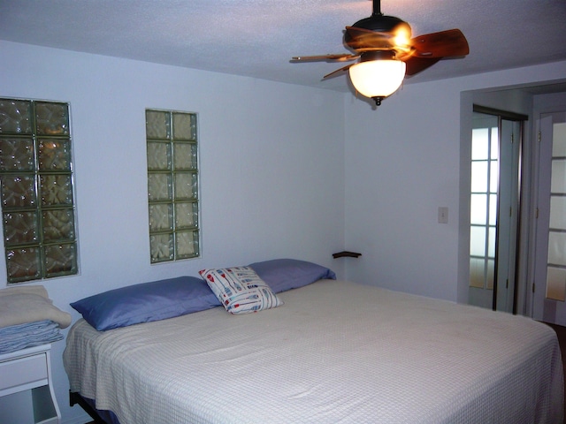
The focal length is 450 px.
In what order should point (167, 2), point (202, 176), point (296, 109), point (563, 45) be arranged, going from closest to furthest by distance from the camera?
point (167, 2) → point (563, 45) → point (202, 176) → point (296, 109)

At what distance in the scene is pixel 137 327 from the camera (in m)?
2.34

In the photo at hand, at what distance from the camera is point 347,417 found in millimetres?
1456

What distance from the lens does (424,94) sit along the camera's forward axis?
11.6 feet

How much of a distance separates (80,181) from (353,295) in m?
1.81

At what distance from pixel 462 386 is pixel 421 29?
1.62 metres

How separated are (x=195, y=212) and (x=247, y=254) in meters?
0.53

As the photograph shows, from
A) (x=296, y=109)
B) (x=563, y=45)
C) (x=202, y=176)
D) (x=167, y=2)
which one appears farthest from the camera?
(x=296, y=109)

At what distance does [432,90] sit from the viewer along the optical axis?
137 inches

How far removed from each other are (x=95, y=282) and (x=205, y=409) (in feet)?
4.51

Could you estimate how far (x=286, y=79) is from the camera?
11.1ft

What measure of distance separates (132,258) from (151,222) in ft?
0.89

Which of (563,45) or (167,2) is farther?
(563,45)

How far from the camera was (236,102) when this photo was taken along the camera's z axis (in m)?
3.25

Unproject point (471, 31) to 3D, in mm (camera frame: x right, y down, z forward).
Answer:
(932, -893, 2217)

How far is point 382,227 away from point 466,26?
2.03 metres

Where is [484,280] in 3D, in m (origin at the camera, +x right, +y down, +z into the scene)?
(1.89, 0.64, 4.22)

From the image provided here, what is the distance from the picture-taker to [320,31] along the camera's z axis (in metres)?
2.20

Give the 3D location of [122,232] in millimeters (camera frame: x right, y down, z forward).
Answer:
(-975, 126, 2729)

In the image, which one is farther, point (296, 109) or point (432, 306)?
point (296, 109)

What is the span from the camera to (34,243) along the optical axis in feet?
8.11

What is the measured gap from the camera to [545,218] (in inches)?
166

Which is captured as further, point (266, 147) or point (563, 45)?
point (266, 147)
